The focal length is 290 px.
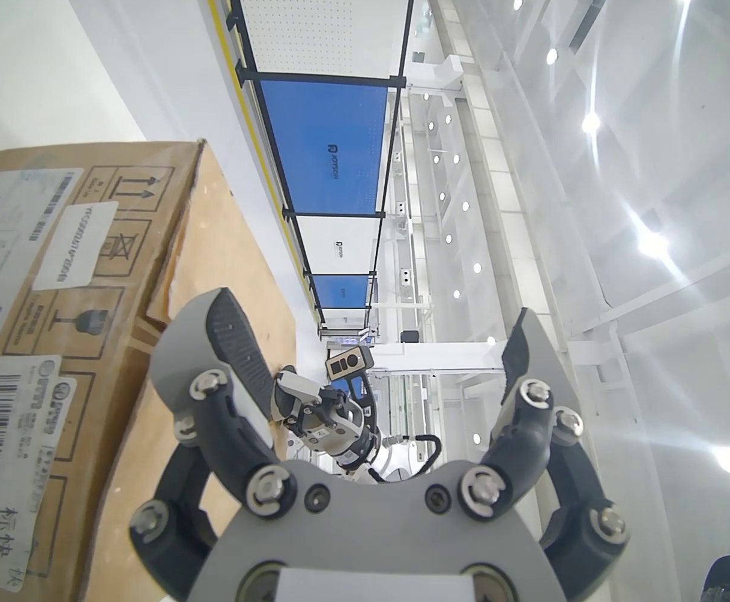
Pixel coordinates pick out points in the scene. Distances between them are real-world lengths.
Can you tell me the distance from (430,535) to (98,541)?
121 mm

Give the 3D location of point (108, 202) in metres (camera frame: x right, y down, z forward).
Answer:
(-0.134, -0.051, 0.147)

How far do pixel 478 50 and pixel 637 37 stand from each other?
14.886 feet

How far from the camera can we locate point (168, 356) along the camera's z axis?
82 mm

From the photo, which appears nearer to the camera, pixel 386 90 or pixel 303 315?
pixel 386 90

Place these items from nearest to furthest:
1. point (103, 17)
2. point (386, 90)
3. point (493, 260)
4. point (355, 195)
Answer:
point (103, 17)
point (386, 90)
point (355, 195)
point (493, 260)

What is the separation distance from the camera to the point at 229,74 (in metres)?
1.765

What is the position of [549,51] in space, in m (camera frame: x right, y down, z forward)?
(3.364, -4.598, 4.705)

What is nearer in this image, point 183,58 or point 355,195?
point 183,58

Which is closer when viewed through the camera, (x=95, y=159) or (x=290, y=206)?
(x=95, y=159)

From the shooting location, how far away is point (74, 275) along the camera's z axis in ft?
0.427

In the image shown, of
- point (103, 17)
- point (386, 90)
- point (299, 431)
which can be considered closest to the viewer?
point (299, 431)

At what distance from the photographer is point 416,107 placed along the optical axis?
8157mm

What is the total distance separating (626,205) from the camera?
12.623 ft

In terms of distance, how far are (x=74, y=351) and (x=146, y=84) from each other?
1.531 metres

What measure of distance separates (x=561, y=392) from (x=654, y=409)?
18.621ft

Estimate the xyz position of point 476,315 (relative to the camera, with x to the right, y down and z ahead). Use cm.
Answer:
(268.0, 34.6, 678.2)

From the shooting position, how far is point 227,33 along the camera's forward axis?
1646 millimetres

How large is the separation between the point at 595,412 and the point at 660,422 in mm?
1408

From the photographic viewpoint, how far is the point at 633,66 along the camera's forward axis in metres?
3.267

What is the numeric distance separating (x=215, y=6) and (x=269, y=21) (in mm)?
311

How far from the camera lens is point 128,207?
0.146 metres

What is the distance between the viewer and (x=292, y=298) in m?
3.987
